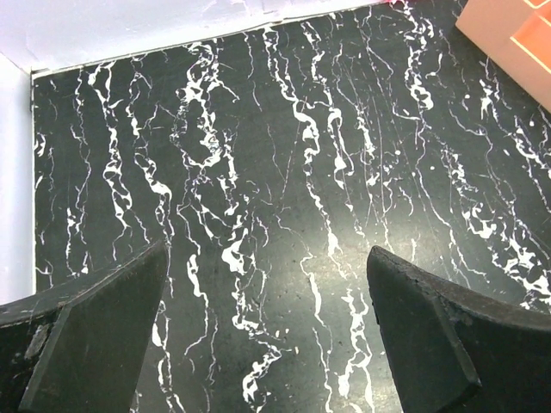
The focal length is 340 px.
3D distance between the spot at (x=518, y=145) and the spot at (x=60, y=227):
62.5 centimetres
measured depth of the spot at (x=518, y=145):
44.7 centimetres
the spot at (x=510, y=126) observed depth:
45.5 centimetres
